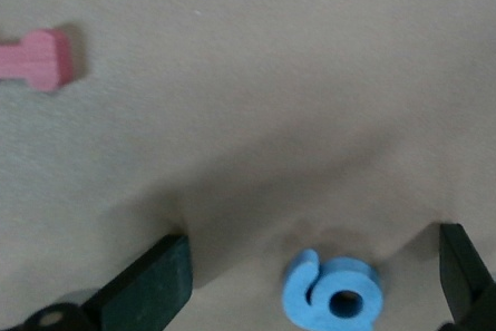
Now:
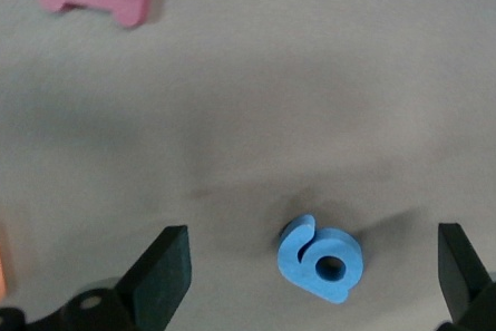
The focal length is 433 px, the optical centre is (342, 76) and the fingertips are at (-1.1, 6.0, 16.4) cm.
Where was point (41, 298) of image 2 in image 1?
out of view
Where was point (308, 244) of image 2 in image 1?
[315, 282]
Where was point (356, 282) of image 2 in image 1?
[378, 312]
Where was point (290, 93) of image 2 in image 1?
[254, 120]
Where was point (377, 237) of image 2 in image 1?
[391, 257]
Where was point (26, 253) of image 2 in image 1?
out of view
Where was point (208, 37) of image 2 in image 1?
[146, 80]
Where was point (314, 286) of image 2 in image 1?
[333, 327]
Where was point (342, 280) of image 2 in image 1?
[362, 313]
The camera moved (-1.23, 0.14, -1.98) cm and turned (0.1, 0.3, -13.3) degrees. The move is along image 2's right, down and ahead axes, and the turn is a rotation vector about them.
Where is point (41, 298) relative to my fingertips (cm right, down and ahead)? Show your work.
Same point in image 1: out of view, so can't triangulate
Estimated depth ≈ 16.0 cm
Right of the camera ≈ -11.3 cm
Down from the camera ≈ 8.3 cm
Offset = (right, down, depth) − fingertips = (-11.3, 8.3, 16.0) − (-1.1, 6.0, 16.4) = (-10.2, 2.3, -0.4) cm
Between the fingers? no
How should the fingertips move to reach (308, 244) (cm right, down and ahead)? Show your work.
Same point in image 1: (315, 282)
Lens distortion: small
Without the rotation = (315, 282) rotated by (-0.1, -0.3, 13.3) degrees = (266, 271)
Disparity in x = 266 − 308 = -42 px
Pixels from centre = 266 − 342 = -76 px
Depth = (focal length × move right − pixels from centre × move ahead) / disparity = (433 × (-1.23) − (-76) × (-1.98)) / (-42) = (-532.59 − 150.48) / (-42) = -683.07 / (-42) = 16.3 cm
Right of the camera = (x − centre x) × depth / focal length = (308 − 342) × 16.3 / 433 = -1.3 cm
Down from the camera = (y − centre y) × depth / focal length = (244 − 76) × 16.3 / 433 = 6.3 cm
Offset = (right, down, depth) − fingertips = (-1.3, 6.3, 16.3) − (-1.1, 6.0, 16.4) = (-0.2, 0.3, -0.1) cm
Between the fingers? yes
